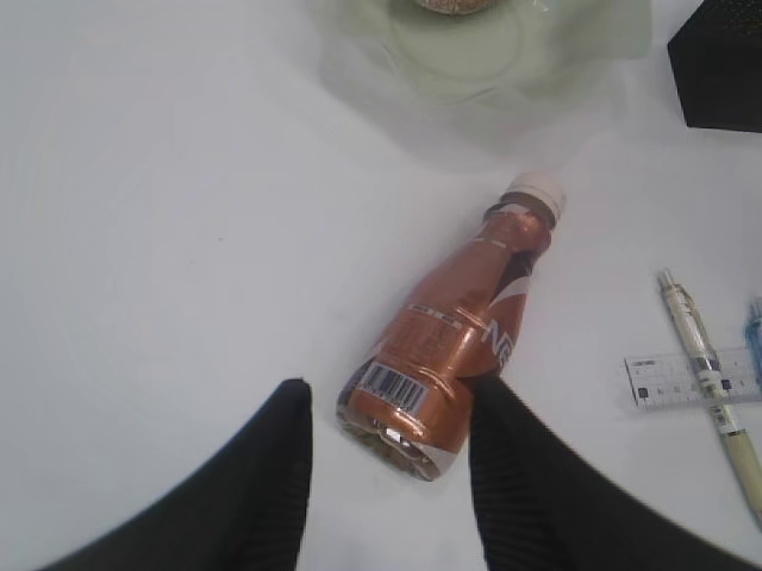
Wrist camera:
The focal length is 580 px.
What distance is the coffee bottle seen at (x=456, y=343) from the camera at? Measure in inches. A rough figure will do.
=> 10
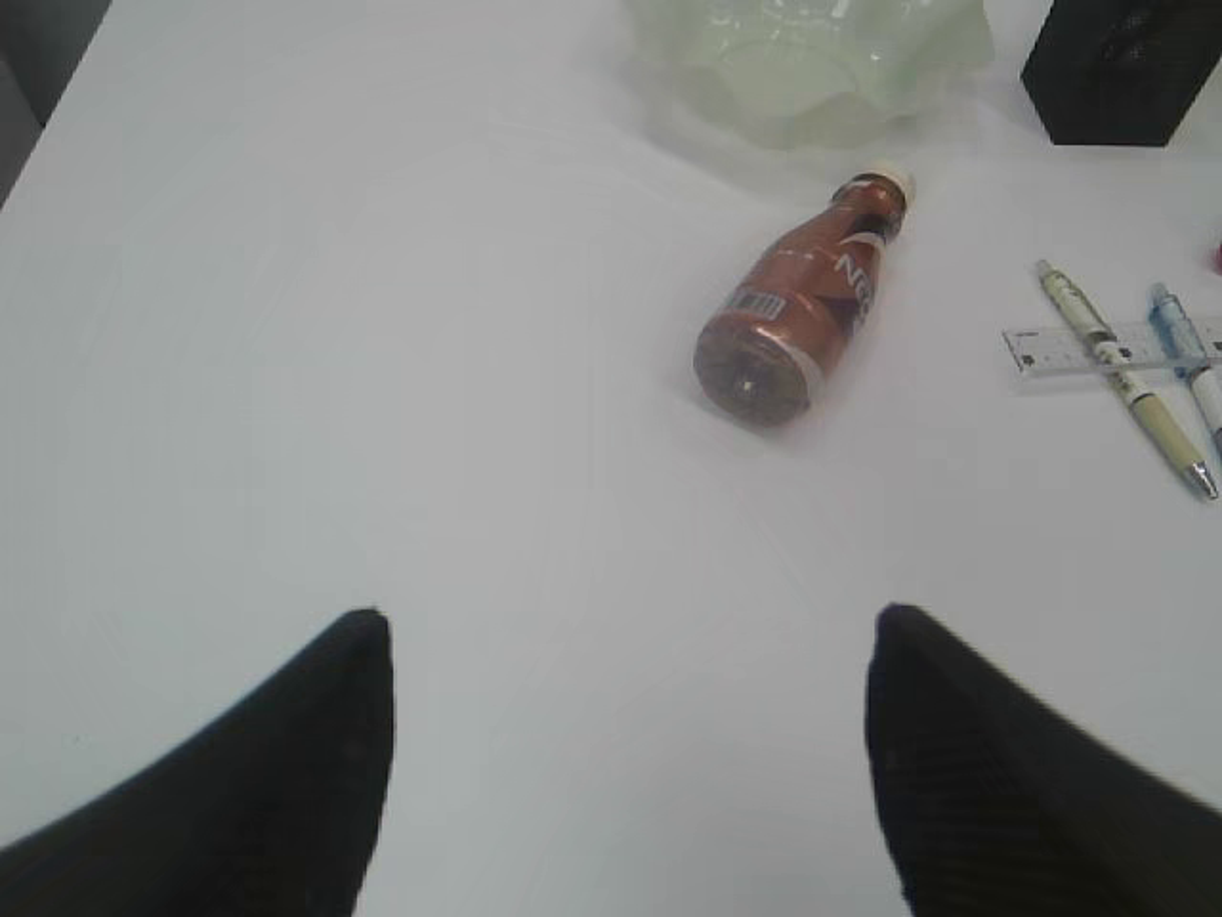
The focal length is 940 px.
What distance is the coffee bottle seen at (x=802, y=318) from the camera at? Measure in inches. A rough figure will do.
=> 15
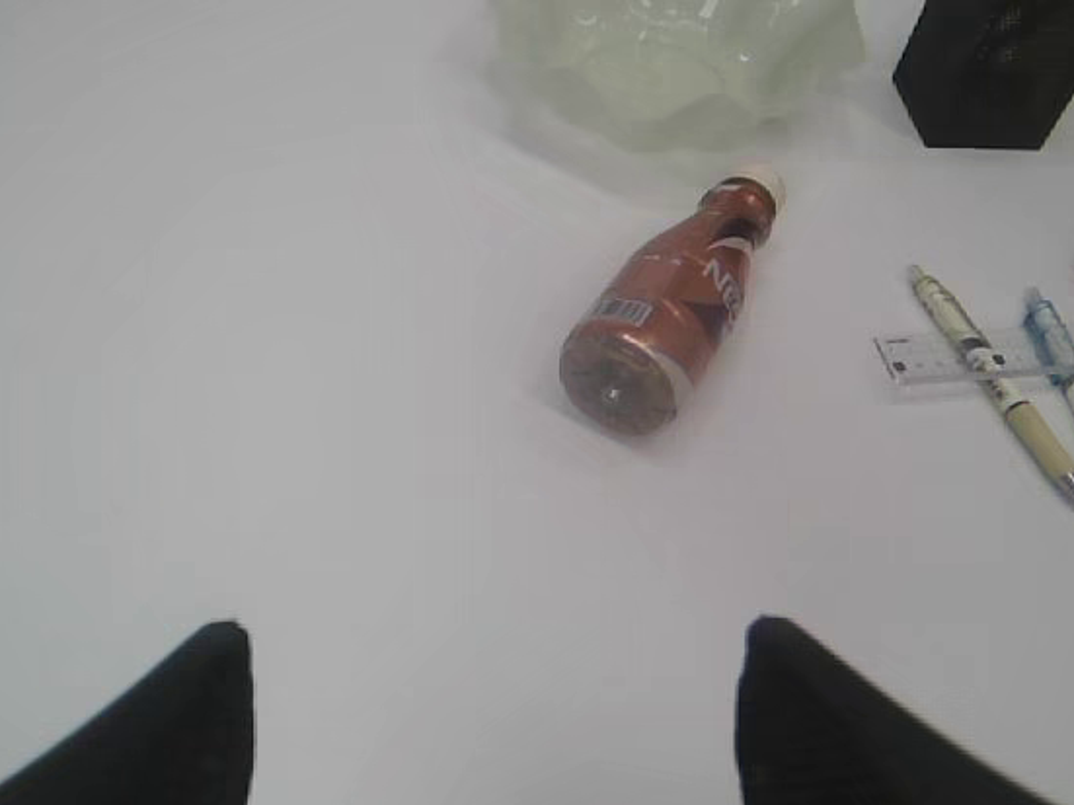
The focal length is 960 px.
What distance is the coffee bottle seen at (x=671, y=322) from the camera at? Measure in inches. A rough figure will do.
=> 15
